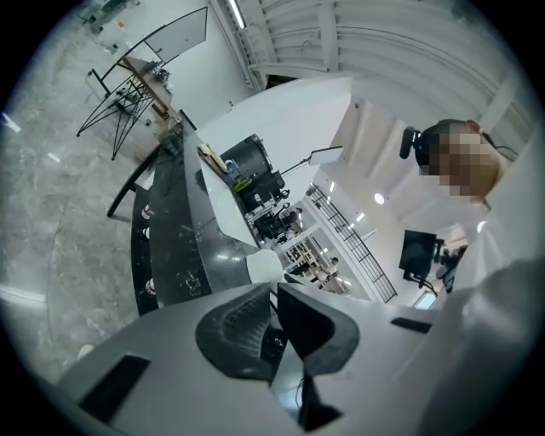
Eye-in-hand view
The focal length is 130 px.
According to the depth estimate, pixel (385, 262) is 17 feet from the camera.
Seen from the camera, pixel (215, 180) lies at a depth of 2 feet.
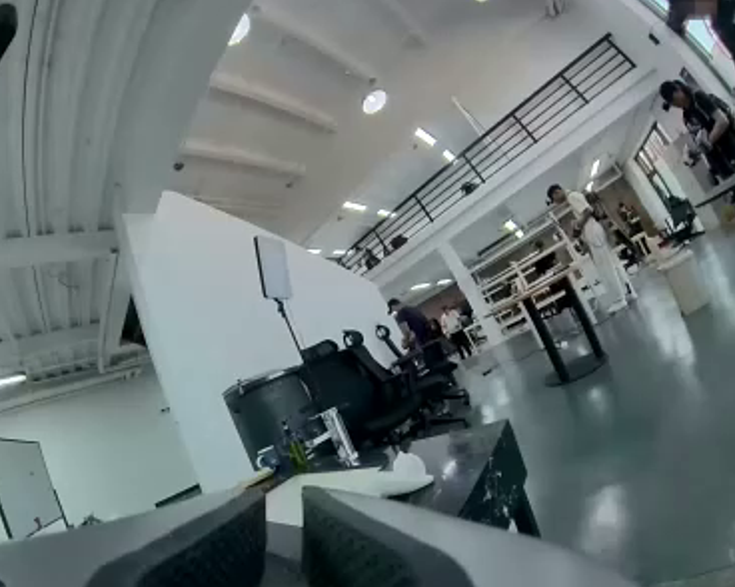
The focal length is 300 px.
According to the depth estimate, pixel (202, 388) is 5 feet from the camera.
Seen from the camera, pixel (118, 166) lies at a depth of 5 feet.
